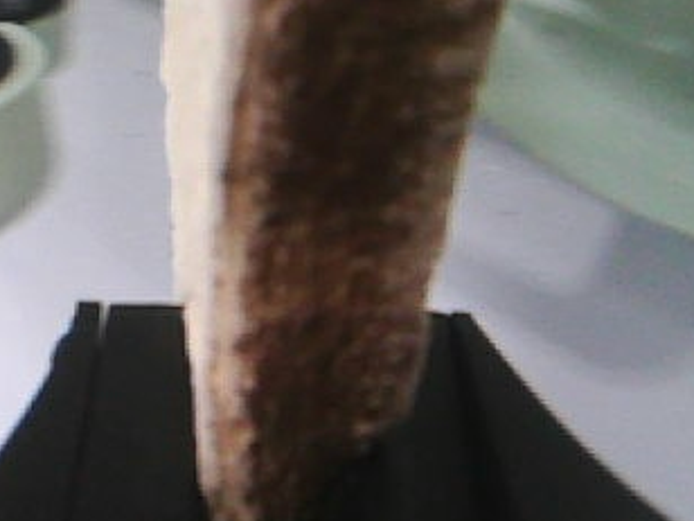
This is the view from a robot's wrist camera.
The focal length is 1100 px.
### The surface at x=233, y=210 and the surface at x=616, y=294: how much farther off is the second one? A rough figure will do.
Around 0.15 m.

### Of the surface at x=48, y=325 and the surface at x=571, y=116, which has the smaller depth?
The surface at x=571, y=116.

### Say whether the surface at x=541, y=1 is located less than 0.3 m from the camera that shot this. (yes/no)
Yes.

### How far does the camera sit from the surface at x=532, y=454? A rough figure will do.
Around 0.09 m.

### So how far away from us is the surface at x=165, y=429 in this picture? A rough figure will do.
Around 0.09 m.

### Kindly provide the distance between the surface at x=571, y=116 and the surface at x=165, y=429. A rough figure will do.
Around 0.14 m.

